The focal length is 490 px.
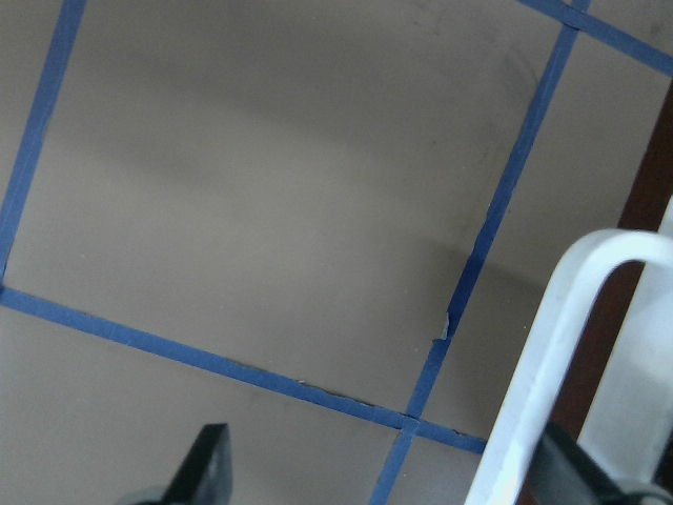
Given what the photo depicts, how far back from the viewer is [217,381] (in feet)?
0.889

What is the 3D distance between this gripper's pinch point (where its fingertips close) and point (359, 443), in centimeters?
13.8

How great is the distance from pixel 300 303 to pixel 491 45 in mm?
173

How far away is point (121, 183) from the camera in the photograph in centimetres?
24.9

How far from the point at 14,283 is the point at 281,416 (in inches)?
6.23

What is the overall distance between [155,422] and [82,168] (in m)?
0.142

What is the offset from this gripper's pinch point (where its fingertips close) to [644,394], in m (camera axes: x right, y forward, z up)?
(0.106, 0.027, 0.004)

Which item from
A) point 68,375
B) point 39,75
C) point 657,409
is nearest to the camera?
point 657,409

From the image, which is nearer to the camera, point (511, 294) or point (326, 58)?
point (326, 58)

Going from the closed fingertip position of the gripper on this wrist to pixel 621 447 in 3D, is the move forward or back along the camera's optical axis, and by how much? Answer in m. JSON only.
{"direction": "forward", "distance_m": 0.029}

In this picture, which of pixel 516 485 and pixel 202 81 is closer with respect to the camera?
pixel 516 485

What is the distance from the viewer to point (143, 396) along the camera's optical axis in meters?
0.267

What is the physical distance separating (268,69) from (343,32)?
4.3 cm

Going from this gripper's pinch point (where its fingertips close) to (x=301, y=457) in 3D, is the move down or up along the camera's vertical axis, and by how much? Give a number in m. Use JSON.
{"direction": "down", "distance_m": 0.061}

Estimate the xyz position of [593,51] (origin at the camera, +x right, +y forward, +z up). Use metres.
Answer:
(0.138, 0.266, 0.109)

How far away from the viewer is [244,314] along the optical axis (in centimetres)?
26.7

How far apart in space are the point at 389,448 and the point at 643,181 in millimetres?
215

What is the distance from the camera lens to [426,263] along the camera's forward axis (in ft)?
0.899

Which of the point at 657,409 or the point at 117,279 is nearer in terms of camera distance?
the point at 657,409

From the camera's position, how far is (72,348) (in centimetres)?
25.9

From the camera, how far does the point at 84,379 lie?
0.861ft

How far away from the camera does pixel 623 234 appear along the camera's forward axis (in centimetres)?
15.5

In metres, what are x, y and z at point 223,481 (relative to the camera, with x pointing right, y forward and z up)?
(-0.034, 0.137, -0.065)

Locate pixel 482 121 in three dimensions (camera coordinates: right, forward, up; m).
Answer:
(0.076, 0.265, 0.070)

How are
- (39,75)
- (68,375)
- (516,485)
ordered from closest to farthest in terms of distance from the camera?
(516,485) < (39,75) < (68,375)

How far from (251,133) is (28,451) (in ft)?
0.698

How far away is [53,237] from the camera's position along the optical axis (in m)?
0.249
